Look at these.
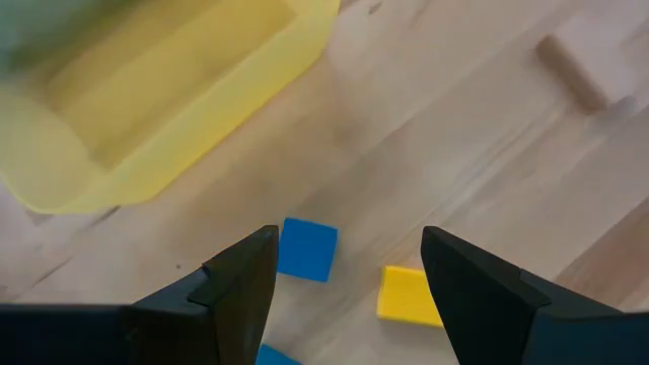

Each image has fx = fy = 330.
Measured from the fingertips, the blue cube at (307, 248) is 7.7 centimetres away.
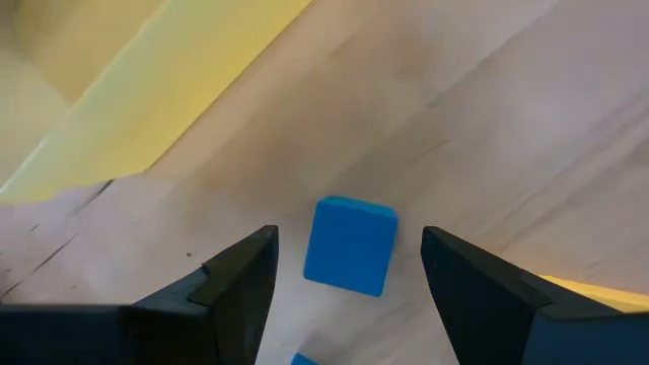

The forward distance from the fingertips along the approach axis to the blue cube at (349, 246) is 1.7 centimetres.
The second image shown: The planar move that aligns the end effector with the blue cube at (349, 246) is 0.1 centimetres left and 1.1 centimetres down.
